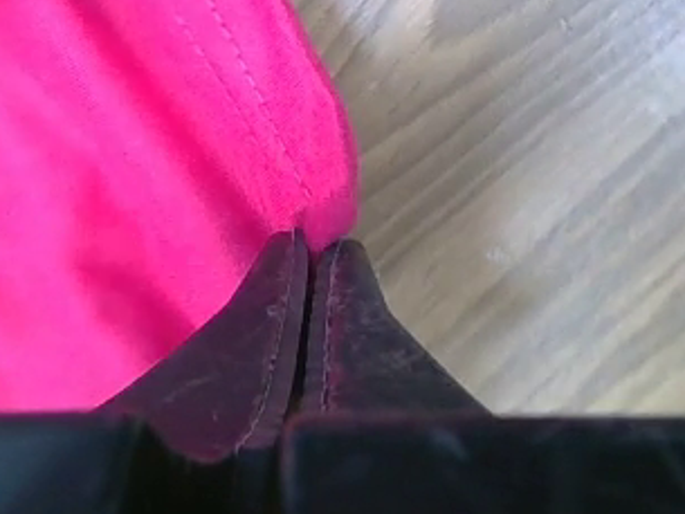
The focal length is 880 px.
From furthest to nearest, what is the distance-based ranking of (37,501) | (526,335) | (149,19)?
(526,335) > (149,19) > (37,501)

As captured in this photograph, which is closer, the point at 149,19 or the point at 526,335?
the point at 149,19

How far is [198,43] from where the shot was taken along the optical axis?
0.529 feet

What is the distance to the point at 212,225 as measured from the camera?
166 millimetres

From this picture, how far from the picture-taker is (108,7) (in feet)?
0.531

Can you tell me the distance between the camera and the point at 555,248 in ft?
0.574

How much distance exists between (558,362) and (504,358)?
0.43 inches

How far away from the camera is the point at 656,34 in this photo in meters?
0.160

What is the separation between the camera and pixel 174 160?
0.539 feet

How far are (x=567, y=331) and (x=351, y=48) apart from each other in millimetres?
72

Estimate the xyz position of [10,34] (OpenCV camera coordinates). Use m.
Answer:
(-0.063, -0.042, 0.164)

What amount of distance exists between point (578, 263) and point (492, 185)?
0.024 metres

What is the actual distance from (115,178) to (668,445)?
14.8cm

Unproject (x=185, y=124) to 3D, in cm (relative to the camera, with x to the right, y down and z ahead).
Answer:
(-3.0, -2.5, 16.5)

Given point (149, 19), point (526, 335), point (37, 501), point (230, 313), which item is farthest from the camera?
point (526, 335)

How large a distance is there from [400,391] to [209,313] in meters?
0.093

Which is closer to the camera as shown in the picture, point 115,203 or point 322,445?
point 322,445

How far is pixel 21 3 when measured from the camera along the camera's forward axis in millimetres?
161

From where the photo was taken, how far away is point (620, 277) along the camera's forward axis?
0.176 meters

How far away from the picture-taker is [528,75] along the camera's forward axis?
0.539ft

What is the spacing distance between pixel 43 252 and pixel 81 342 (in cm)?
1.9

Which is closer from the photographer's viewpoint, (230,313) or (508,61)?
(230,313)

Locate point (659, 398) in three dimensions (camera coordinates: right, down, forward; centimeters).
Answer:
(6.5, 2.9, 18.3)
